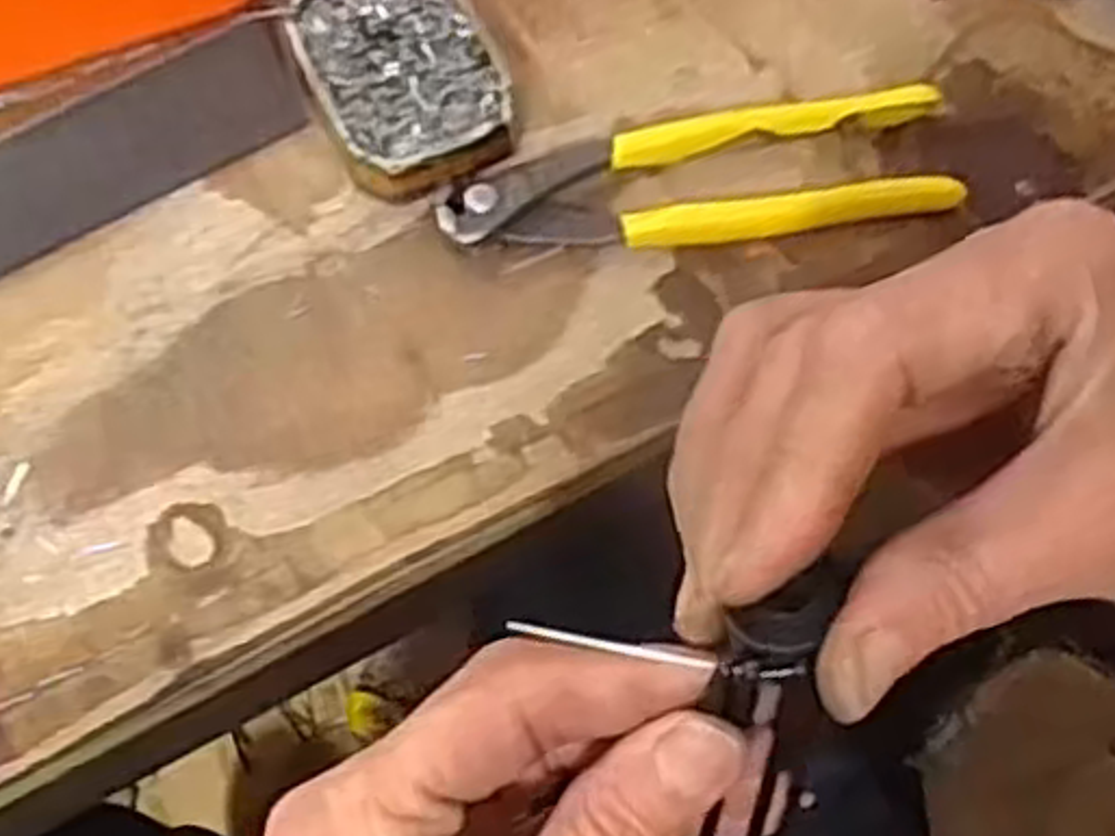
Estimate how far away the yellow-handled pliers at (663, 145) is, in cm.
44.3
